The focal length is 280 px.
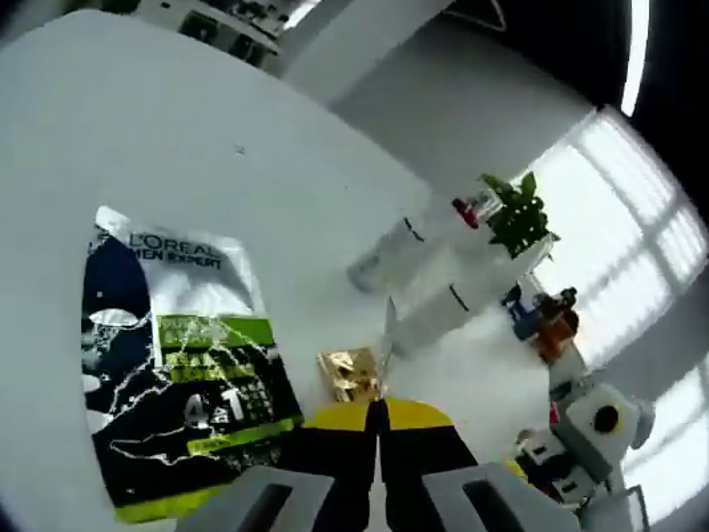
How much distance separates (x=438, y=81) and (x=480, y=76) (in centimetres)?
50.7

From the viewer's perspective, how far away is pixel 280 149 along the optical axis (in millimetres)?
362

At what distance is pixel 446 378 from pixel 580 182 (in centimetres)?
251.7

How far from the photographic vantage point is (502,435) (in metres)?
0.304

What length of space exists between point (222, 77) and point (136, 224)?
0.428m

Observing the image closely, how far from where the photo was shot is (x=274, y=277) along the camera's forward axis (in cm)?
20.9

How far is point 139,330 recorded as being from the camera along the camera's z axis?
0.342 ft

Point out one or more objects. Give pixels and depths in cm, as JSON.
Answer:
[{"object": "plant", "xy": [514, 213], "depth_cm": 82.3}, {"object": "bottles", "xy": [444, 291], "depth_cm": 24.6}, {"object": "gold sachet", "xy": [353, 373], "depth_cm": 20.1}]

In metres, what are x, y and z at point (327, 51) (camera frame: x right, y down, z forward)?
(-0.288, -2.055, 2.120)

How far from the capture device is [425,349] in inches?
12.01

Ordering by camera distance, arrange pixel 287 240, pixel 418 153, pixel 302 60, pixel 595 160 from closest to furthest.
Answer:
pixel 287 240, pixel 595 160, pixel 302 60, pixel 418 153

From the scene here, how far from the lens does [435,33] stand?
2623 mm

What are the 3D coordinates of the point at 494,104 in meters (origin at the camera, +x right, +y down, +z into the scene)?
(1.382, -1.640, 2.245)

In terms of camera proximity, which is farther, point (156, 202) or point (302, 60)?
point (302, 60)

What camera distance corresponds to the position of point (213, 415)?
107 millimetres

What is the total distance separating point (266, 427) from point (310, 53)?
2885 mm

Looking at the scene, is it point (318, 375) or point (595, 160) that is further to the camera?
point (595, 160)

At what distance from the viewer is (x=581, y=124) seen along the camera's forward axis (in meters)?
1.710
